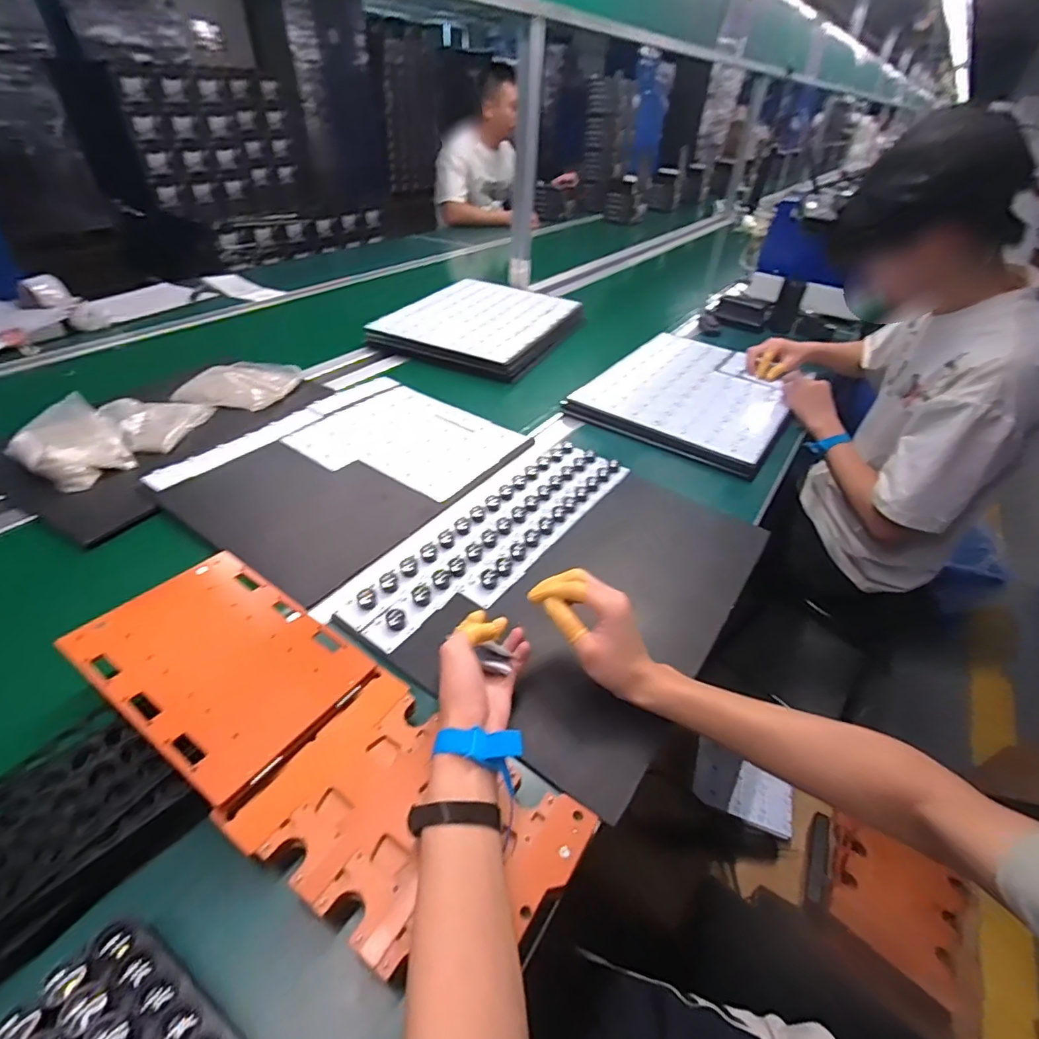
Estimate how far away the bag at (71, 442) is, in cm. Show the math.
Opposite edges: (35, 474), (108, 418)
Physical span ≈ 13.8 cm
Apparent span = √((108 − 35)² + (474 − 418)²) = 92 px
Focal length ≈ 520 px
Distance = focal length × physical span ÷ apparent span = 520 × 13.8 ÷ 92 = 78.0 cm
